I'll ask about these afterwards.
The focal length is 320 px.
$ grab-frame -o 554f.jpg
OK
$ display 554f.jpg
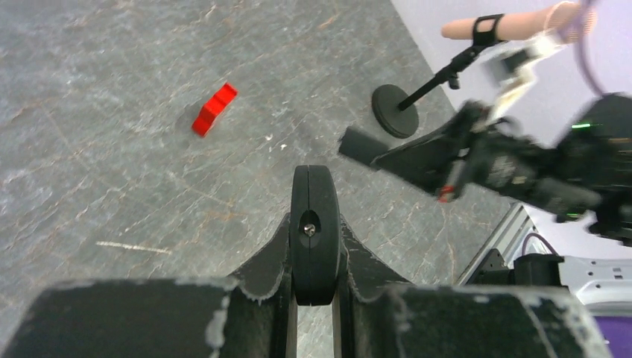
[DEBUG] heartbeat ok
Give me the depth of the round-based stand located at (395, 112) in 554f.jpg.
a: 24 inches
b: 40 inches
a
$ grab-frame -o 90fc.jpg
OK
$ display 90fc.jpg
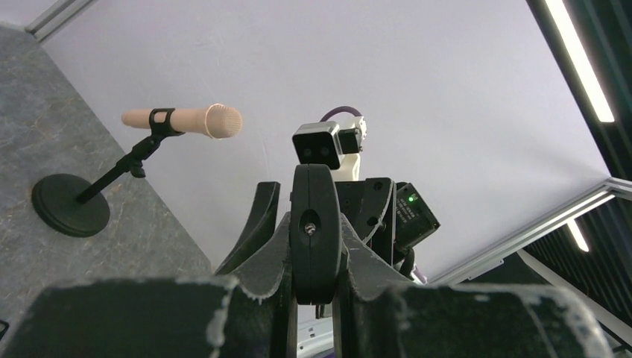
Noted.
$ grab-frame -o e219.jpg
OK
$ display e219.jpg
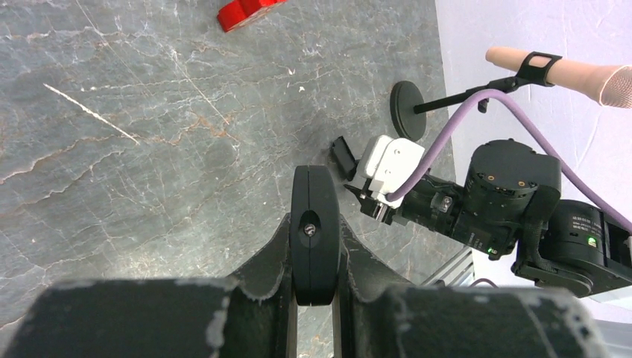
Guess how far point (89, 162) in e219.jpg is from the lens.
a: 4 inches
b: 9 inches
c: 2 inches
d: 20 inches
b
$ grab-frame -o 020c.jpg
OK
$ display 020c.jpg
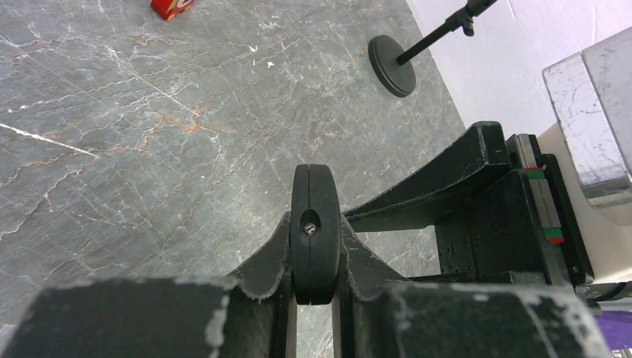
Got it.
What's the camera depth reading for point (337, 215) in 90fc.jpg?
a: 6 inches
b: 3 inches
b
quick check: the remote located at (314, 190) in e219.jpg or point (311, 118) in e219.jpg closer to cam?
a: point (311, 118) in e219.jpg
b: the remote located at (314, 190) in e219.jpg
b
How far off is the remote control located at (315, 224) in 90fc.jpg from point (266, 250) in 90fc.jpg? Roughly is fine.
1 inch.
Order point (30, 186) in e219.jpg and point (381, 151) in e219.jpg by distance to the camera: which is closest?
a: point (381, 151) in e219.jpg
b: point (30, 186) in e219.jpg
b
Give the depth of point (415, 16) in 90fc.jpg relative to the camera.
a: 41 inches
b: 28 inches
b
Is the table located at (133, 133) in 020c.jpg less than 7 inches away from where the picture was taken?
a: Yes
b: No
b
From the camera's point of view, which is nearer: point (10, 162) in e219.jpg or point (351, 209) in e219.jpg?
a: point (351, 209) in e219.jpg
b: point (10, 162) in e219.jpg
b
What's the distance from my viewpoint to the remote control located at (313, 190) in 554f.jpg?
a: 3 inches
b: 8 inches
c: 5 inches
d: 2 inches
a
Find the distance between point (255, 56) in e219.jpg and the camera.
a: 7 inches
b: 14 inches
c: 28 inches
b
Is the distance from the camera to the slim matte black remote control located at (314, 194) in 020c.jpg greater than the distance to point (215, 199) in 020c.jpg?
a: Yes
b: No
b
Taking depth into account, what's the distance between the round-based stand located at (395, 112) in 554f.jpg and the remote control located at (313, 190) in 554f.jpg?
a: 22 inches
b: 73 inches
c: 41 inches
a
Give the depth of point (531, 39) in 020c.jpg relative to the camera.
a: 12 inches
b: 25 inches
b
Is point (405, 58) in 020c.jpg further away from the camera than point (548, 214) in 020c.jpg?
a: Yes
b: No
a
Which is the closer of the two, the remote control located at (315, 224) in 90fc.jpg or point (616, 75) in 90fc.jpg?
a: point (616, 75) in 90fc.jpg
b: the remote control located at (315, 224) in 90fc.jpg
b
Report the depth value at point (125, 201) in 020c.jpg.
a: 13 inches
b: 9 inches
b
